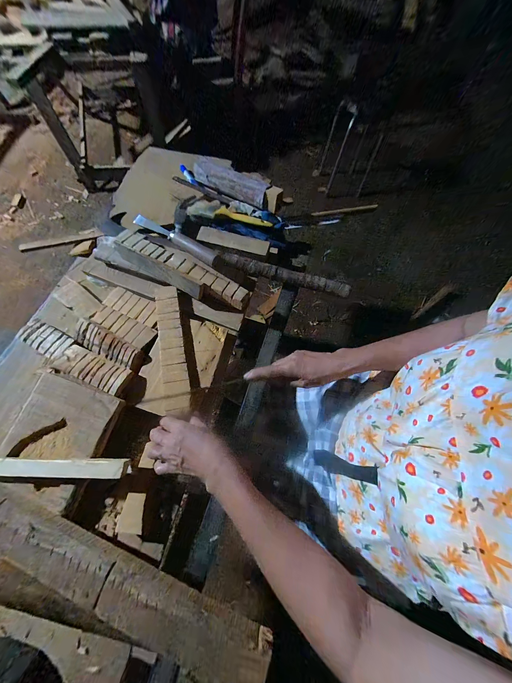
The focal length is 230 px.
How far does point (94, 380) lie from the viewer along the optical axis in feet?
1.301

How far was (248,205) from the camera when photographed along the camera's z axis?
60.6cm

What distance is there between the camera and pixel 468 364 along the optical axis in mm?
223

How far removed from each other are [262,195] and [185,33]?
1.673 metres

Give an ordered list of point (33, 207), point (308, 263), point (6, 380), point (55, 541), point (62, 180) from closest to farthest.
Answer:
point (55, 541)
point (6, 380)
point (308, 263)
point (33, 207)
point (62, 180)

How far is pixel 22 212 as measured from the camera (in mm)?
1539

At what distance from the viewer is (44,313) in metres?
0.467

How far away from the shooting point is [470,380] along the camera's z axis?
0.710 feet

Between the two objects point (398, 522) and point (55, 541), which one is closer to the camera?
point (398, 522)

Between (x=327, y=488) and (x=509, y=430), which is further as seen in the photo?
(x=327, y=488)

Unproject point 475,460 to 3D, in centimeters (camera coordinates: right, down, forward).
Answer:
(18.2, 9.9, 19.2)

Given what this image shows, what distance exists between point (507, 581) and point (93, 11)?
2505 mm

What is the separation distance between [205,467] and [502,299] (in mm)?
398

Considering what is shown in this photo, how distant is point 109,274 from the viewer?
505mm

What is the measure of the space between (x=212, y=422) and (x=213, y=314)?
21.6cm

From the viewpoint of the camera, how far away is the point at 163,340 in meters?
0.442

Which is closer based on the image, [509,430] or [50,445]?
[509,430]

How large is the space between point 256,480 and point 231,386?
17.9cm

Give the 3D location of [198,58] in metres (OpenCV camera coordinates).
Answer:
(-0.357, -1.749, 1.431)

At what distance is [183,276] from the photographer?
45.9 cm

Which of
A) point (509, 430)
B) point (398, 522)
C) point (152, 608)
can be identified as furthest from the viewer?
point (152, 608)

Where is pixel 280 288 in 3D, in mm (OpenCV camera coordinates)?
(57, -121, 528)

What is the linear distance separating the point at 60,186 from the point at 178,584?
2444mm
